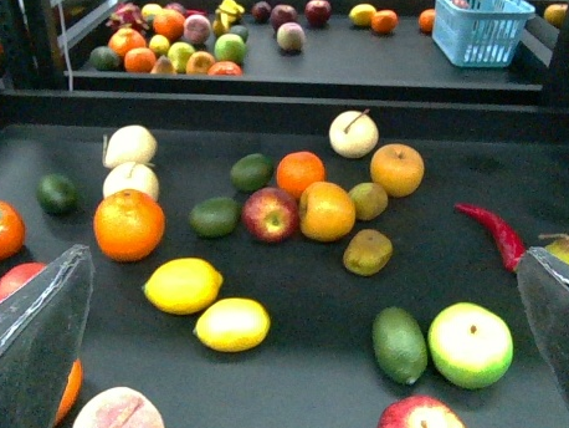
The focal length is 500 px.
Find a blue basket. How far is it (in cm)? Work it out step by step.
Location: (482, 18)
Edge pixels: (435, 14), (534, 14)
Size in the image = 534 - 435 = 99 px
Real size ≈ 30.5 cm
Distance = focal length · real size / size in the image = 500 · 30.5 / 99 = 154.0 cm
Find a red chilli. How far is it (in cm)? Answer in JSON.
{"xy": [490, 228], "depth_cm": 75.6}
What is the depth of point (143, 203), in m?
0.693
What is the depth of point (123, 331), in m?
0.607
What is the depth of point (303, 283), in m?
0.674
